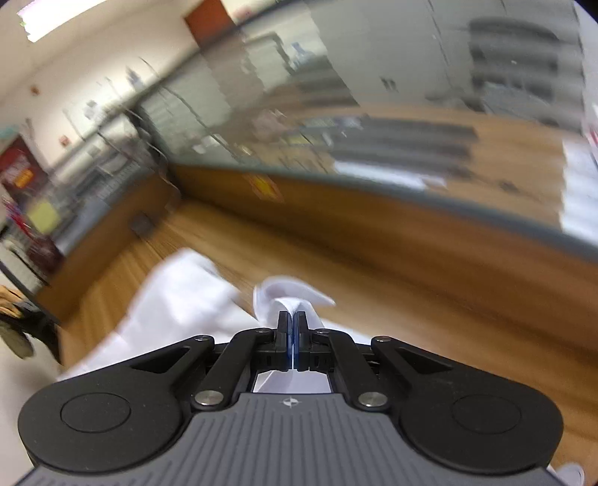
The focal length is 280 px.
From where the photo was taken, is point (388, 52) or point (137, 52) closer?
point (388, 52)

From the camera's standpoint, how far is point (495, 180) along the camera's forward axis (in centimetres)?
16.7

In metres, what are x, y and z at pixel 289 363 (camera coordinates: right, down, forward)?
(0.000, 0.036, 0.093)

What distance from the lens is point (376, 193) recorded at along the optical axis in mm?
266

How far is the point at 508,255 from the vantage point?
0.188m

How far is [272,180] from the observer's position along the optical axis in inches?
15.54

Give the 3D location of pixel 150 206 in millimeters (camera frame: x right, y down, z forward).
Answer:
(-424, -162, 767)

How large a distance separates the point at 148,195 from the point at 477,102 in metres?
0.831

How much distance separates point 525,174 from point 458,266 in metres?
0.123

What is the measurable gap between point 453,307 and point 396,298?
0.072 m

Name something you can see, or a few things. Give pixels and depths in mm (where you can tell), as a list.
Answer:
- shirt [175, 295]: 357 mm
- collar [287, 292]

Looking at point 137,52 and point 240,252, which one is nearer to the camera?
point 240,252

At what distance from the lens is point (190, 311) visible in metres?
0.321

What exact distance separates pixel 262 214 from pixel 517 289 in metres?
0.422

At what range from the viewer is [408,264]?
0.304 m

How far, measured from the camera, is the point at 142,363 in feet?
0.225

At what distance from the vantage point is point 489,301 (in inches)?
9.34
